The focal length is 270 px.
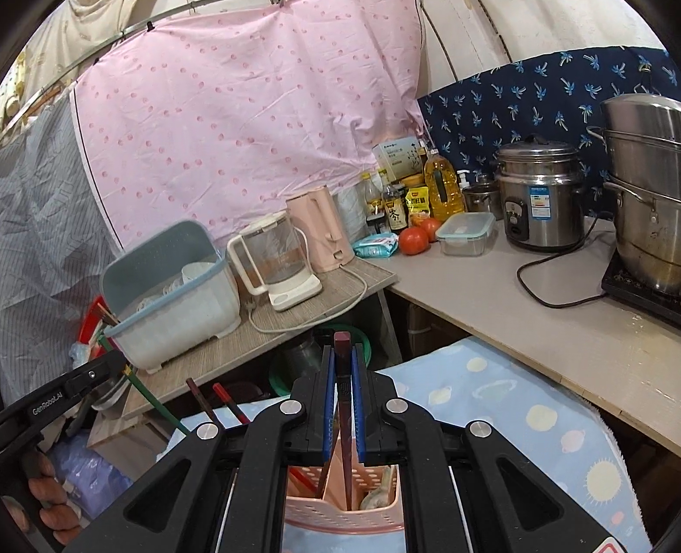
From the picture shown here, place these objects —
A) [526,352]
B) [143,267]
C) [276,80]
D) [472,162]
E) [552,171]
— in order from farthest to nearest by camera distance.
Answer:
1. [472,162]
2. [276,80]
3. [143,267]
4. [552,171]
5. [526,352]

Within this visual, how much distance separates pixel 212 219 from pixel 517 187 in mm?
872

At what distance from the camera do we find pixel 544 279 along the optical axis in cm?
45.0

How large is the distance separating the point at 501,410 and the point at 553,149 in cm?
54.2

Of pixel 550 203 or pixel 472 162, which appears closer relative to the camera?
pixel 550 203

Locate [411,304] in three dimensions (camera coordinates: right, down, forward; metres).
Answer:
(0.217, 0.084, 0.805)

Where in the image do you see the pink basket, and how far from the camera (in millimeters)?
(342,517), 179 millimeters

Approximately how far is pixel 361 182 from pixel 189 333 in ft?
2.637

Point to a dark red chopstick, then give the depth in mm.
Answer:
[342, 356], 114 mm

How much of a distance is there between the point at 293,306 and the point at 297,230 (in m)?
0.217

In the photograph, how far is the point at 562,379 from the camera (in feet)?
0.854

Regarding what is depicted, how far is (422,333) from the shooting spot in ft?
2.731

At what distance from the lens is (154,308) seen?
20.68 inches

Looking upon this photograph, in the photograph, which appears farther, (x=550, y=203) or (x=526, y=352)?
(x=550, y=203)

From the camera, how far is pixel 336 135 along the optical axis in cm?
90.9

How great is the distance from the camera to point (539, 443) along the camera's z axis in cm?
22.1

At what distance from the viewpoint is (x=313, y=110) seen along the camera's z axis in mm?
838

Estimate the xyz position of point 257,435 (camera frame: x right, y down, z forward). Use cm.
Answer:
(-2.2, 4.2, 6.0)

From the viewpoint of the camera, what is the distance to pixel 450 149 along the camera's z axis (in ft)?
3.259
